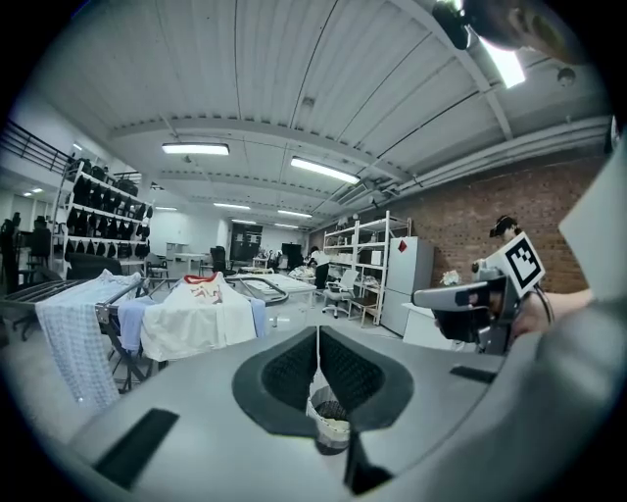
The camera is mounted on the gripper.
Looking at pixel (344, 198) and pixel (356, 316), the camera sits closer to pixel (356, 316).
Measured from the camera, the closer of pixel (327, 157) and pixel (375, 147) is pixel (375, 147).
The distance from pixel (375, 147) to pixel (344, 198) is 1.77 m.
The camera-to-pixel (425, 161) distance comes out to 2.02 m.
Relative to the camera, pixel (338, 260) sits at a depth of 4.12 m.
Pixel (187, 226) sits 4.41 m from the camera.
